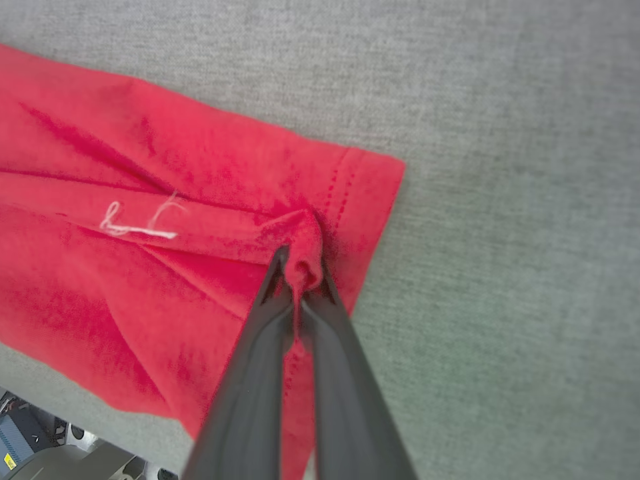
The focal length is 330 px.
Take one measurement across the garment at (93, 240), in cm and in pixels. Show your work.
Real size ≈ 12.4 cm
Opposite edges: (54, 369), (142, 81)
Size in pixels = √((142 - 54)² + (369 - 81)²) = 301 px
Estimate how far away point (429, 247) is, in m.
0.101
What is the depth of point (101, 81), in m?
0.122
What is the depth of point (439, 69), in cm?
9.6
